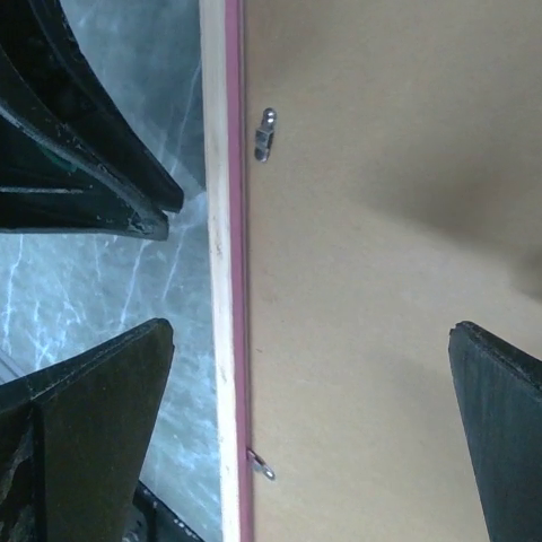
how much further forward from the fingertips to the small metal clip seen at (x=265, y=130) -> About 4.0in.
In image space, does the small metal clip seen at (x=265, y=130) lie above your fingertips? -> Yes.
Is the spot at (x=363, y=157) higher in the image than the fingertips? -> Yes.
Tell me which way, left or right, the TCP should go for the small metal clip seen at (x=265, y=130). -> Hmm, left.
